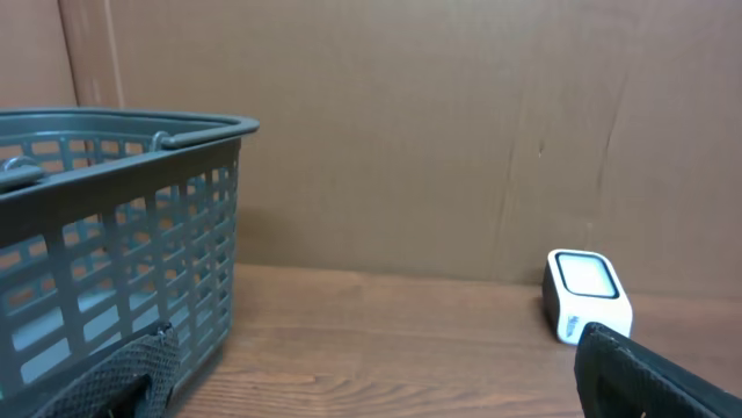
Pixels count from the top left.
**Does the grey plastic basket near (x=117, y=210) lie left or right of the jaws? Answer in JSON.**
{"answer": "left"}

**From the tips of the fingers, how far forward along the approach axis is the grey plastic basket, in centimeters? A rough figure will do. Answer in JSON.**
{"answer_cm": 15}

